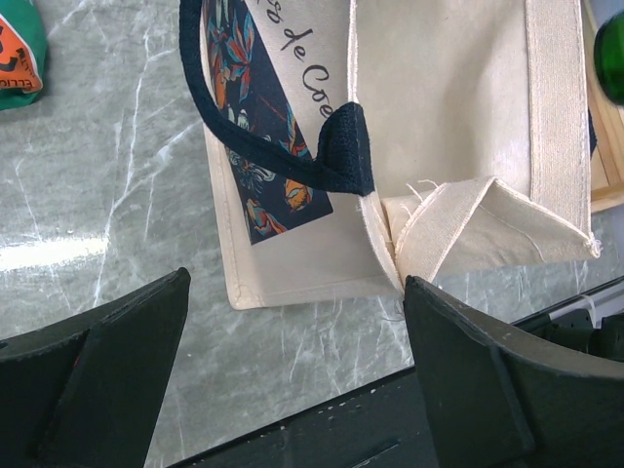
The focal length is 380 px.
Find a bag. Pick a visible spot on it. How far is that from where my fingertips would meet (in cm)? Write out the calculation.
Where the fingertips would meet: pixel (295, 282), depth ≈ 14.9 cm
Bag: pixel (469, 88), depth ≈ 26.5 cm
Ahead = object depth - fingertip depth = 26.5 - 14.9 = 11.6 cm
Right of the fingertips ≈ 11.7 cm
Down from the fingertips ≈ -12.1 cm
Straight-line distance = √(ahead² + right² + down²) = √(11.6² + 11.7² + (-12.1)²) = 20.4 cm
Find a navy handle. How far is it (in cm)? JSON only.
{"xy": [341, 166], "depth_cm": 15.1}
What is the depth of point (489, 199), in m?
0.172
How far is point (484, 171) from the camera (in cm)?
24.3
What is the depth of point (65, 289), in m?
0.298
